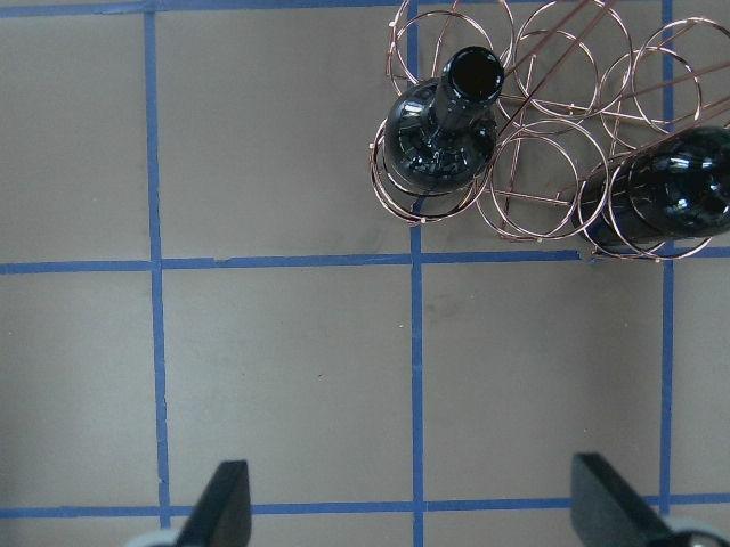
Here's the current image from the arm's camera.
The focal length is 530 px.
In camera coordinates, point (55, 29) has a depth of 48.2cm.
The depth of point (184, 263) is 49.4cm.
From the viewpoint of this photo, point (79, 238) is 49.3cm away.
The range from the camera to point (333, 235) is 49.3cm.
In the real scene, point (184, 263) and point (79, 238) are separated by 10.1cm, point to point.
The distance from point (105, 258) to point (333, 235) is 21.5cm.
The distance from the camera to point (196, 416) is 50.2cm.
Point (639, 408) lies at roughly 50.0cm from the camera.
